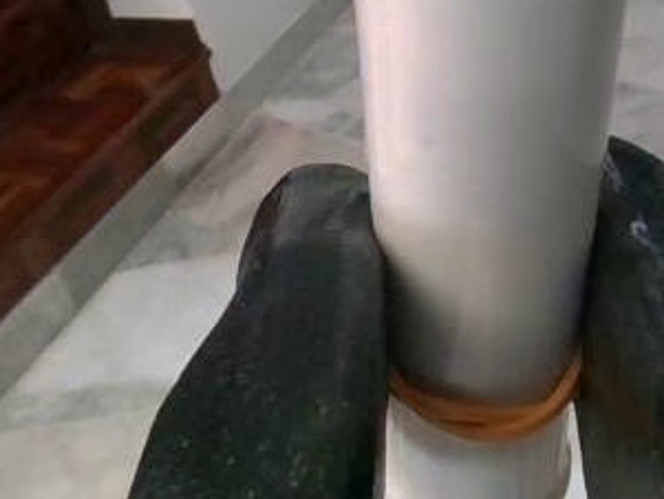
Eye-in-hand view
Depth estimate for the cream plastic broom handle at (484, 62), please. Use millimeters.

Somewhere near 64mm.

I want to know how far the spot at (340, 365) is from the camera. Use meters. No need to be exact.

The depth is 0.07m.

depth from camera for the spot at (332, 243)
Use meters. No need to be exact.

Close to 0.08m.

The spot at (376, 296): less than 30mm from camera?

No

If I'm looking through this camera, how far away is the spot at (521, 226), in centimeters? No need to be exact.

Close to 7cm.

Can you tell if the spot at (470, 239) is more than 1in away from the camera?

Yes

